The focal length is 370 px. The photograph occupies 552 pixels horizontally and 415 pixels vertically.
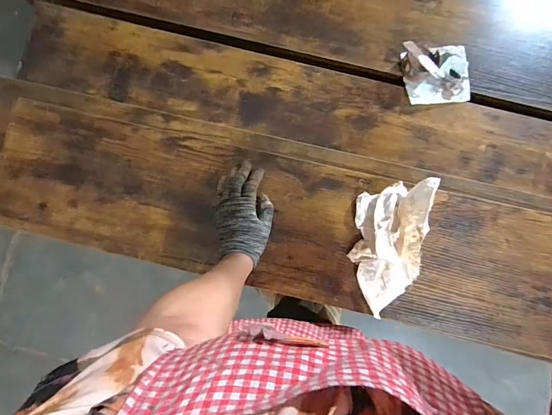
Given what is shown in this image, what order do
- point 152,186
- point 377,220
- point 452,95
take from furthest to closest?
point 452,95, point 152,186, point 377,220

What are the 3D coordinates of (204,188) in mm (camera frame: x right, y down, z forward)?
(-128, -34, 666)

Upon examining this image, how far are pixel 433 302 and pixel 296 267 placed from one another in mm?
242

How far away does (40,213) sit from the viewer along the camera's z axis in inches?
27.30

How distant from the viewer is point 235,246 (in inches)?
24.04

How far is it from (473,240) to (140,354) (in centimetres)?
56.6

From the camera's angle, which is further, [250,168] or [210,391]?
[250,168]

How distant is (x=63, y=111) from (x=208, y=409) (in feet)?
2.17

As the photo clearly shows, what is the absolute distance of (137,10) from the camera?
829mm

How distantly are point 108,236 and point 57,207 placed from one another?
11.4cm

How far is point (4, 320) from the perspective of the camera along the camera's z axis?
1517mm

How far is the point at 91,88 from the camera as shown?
828 millimetres

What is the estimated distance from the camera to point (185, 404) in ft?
0.69

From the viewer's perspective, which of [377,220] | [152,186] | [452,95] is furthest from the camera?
[452,95]

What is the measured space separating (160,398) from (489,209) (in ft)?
1.99

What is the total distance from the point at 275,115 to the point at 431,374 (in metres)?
0.64

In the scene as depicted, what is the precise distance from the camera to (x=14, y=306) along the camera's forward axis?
1532 millimetres

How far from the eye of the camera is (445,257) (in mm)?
637

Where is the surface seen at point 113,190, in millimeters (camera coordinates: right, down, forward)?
(-297, -32, 679)

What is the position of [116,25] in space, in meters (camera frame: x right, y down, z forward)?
(-0.357, -0.405, 0.829)

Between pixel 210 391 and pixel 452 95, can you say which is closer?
pixel 210 391

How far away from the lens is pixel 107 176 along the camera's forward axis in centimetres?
68.0

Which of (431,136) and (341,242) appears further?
(431,136)
